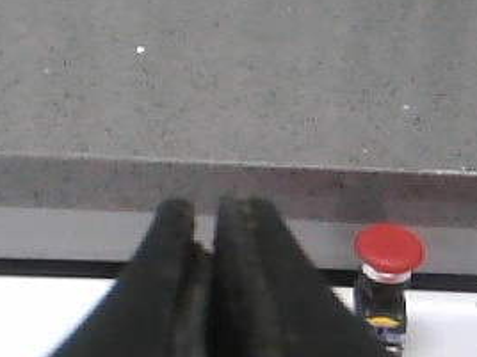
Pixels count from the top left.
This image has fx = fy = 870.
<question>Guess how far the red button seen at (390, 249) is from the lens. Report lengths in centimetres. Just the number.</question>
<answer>49.1</answer>
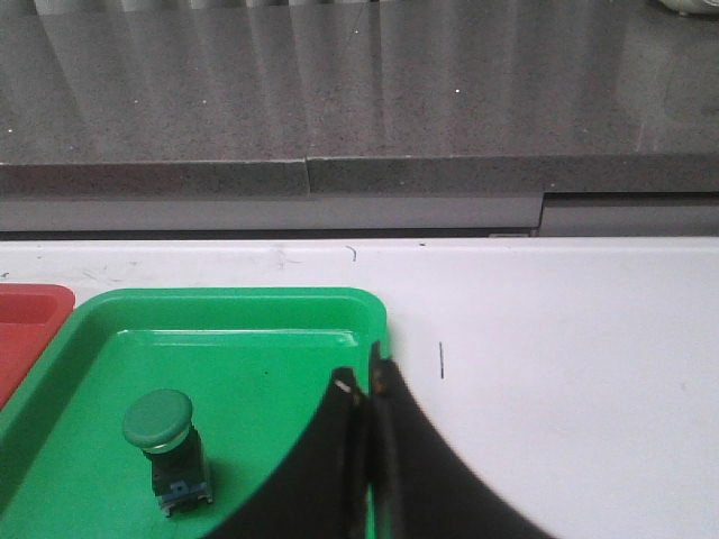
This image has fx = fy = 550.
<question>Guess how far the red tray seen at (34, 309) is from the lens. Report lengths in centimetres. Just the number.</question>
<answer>48.3</answer>
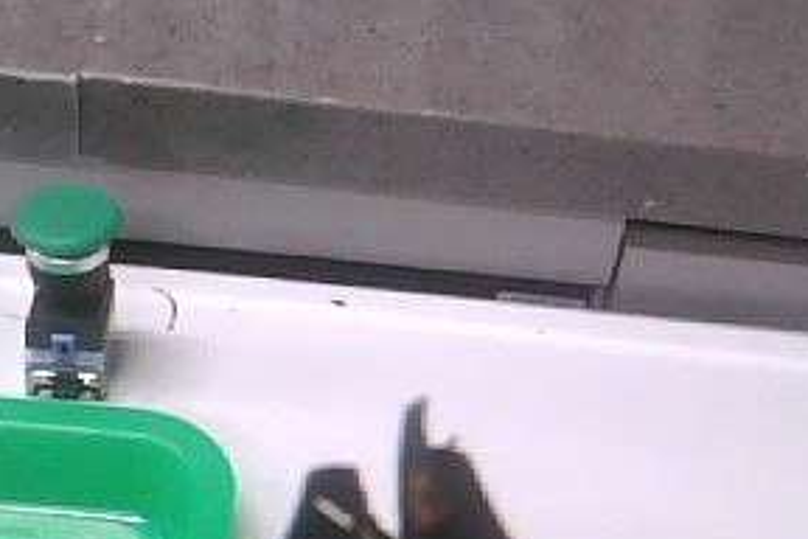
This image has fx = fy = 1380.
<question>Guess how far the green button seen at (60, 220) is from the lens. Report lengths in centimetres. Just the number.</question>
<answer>48.6</answer>
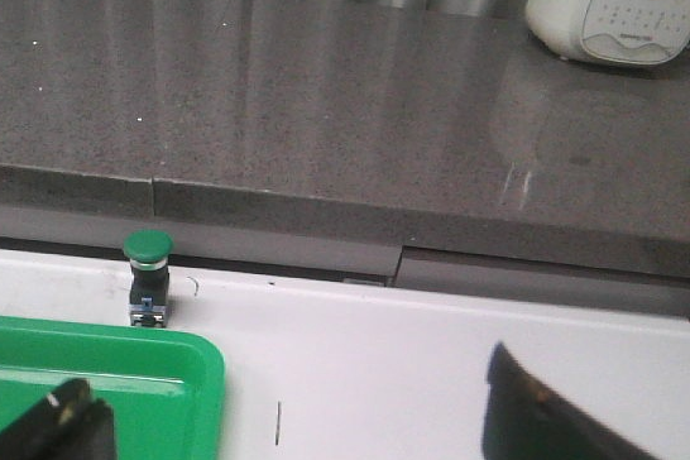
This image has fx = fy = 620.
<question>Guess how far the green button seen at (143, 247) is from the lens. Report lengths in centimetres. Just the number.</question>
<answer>48.0</answer>
